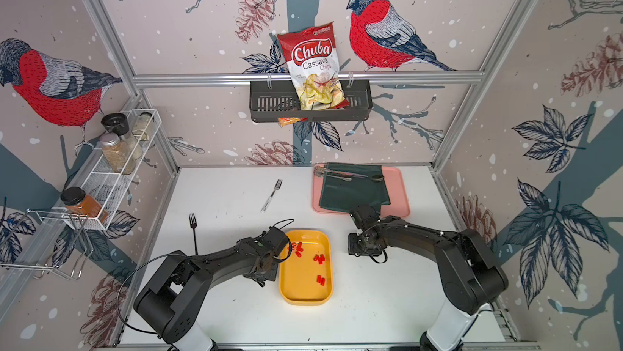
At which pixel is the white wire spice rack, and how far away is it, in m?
(115, 166), 0.750 m
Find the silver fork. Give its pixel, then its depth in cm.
(280, 182), 116.2 cm
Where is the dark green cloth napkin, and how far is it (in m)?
(337, 194), 1.128 m
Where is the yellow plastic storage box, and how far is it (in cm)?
(307, 277), 89.7 cm
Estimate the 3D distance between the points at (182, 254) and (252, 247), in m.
0.192
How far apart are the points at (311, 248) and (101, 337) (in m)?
0.686
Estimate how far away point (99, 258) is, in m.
0.814
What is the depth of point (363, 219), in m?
0.786
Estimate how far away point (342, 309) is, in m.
0.850
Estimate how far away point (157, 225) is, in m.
1.105
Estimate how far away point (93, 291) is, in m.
0.785
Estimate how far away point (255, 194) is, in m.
1.135
